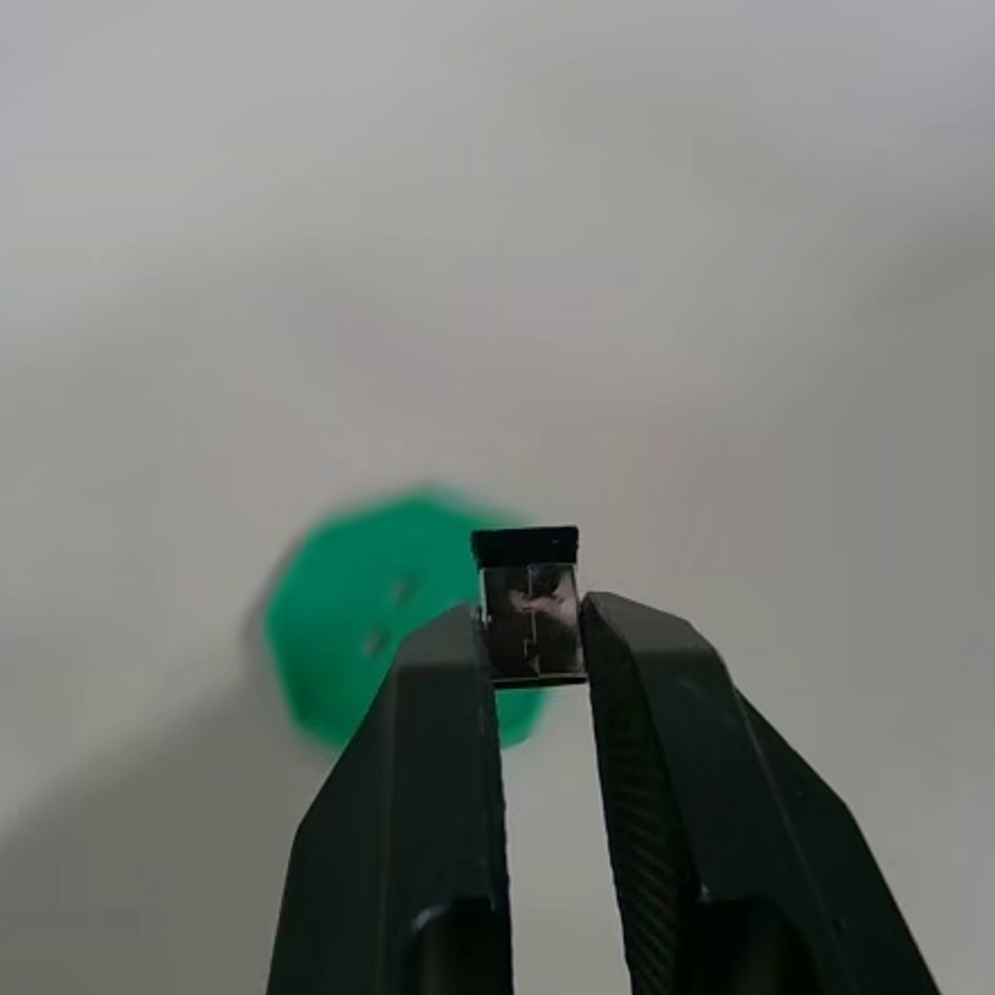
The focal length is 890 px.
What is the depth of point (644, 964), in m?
0.072
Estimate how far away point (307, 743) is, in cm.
12.5
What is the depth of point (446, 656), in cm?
8.5
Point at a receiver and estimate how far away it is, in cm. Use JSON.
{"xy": [532, 611], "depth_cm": 10.1}
